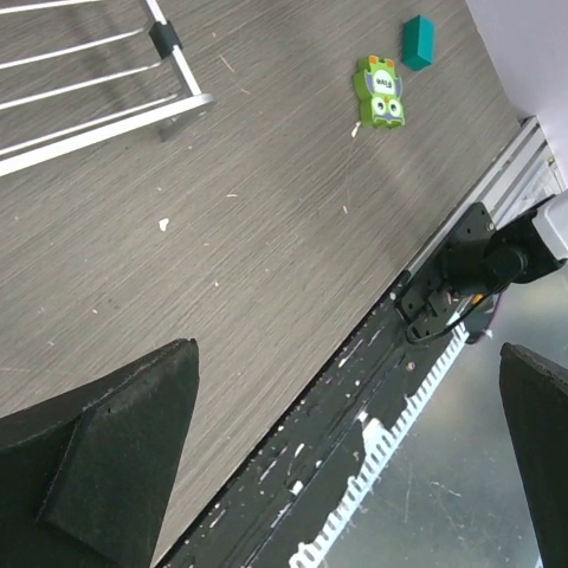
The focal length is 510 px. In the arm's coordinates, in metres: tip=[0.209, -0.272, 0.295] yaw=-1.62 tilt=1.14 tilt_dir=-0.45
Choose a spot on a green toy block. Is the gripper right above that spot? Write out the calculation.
Green toy block: pixel (375, 77)
Going straight down, the gripper lands at: (97, 348)
Offset right in the image ≈ 0.242 m
Offset up in the image ≈ 0.278 m
Image right, in the arm's axes = (cos(yaw), sin(yaw)) = (cos(-1.62), sin(-1.62)) = (-0.049, -0.999)
Image up, in the arm's axes = (-sin(yaw), cos(yaw)) = (0.999, -0.049)
Move = offset right × image right + offset up × image up = 0.242 × (-0.049, -0.999) + 0.278 × (0.999, -0.049) = (0.266, -0.255) m
New position = tip + move = (0.209, -0.272) + (0.266, -0.255) = (0.475, -0.527) m
Length of the move = √(0.266² + (-0.255)²) = 0.368 m
Lined up (within 0.02 m)? 0.368 ≥ 0.02, so no
